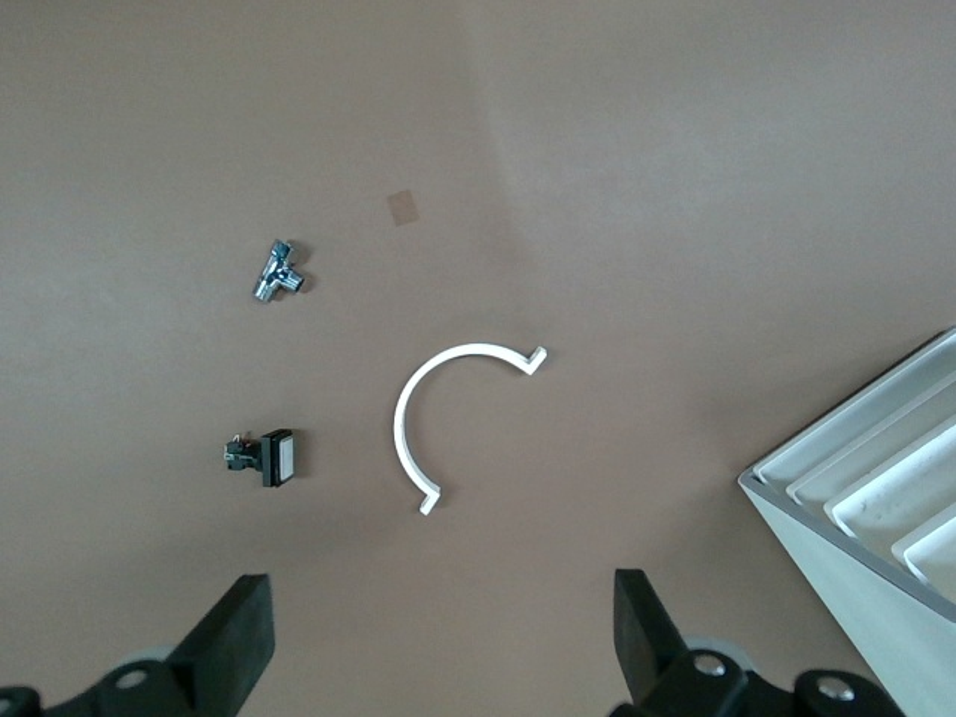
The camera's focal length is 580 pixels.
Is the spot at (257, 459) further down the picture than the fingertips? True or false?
false
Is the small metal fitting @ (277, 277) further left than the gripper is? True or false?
true
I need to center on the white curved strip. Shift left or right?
right
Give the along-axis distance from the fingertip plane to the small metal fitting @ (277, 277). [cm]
38.3 cm
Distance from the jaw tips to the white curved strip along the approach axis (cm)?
39.2 cm
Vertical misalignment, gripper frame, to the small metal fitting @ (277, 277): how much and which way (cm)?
up: 11.1 cm
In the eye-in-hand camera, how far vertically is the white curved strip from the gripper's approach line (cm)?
up: 2.8 cm
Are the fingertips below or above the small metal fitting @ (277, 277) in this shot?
below
